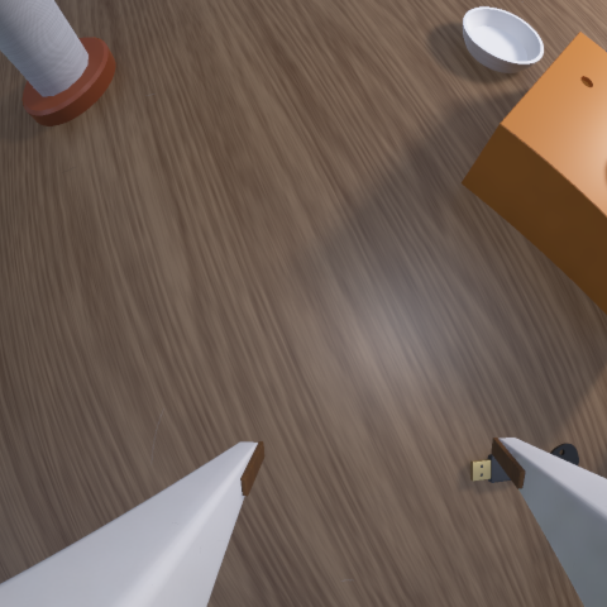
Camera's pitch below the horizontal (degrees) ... 78
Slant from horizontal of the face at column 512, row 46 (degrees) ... 1
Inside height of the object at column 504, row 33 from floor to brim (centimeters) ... 1.7
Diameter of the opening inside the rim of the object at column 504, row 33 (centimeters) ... 6.8
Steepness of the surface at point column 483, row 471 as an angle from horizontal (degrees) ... 0
